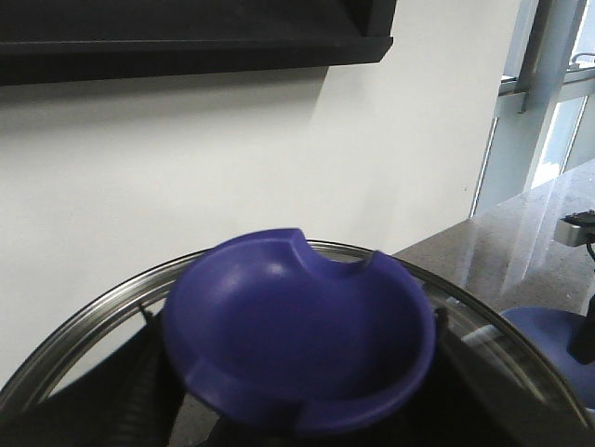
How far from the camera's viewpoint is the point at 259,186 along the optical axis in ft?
1.549

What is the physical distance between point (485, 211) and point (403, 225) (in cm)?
25.1

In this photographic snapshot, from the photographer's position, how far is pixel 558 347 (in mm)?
485

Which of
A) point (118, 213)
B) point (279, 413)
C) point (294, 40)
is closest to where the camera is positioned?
point (279, 413)

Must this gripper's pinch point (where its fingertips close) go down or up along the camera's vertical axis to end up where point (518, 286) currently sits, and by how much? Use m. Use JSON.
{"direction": "down", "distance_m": 0.081}

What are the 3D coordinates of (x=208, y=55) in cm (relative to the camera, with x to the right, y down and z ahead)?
(-6.0, -10.0, 30.8)

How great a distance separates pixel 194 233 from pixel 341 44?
8.59 inches

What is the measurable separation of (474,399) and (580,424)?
0.080 feet

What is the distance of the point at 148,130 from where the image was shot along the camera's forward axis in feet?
1.221

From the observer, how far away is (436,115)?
62.9cm

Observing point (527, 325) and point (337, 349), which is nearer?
point (337, 349)

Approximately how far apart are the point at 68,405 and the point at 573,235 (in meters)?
0.506

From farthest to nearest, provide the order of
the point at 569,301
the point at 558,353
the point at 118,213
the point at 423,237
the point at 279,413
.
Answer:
the point at 423,237
the point at 569,301
the point at 558,353
the point at 118,213
the point at 279,413

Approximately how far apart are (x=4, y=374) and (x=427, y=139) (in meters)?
0.543

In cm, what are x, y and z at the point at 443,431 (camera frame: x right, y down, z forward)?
(2.9, 4.5, 9.3)

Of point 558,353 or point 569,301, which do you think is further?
point 569,301

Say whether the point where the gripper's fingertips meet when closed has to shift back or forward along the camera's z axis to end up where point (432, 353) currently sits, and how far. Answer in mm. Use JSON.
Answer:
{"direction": "back", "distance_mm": 23}

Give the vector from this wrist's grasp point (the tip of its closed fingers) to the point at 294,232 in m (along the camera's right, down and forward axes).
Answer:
(-0.001, -0.026, 0.002)

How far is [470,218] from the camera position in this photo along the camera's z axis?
823mm

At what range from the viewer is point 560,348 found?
1.589ft

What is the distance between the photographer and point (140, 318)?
98 mm

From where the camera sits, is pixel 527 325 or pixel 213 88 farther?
pixel 527 325

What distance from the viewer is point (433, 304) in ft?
0.580

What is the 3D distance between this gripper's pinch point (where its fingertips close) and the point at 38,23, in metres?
0.226

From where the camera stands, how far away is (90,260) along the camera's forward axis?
38.3cm

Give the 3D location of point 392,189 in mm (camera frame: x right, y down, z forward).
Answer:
(130, -21, 629)

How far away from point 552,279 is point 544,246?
98 mm
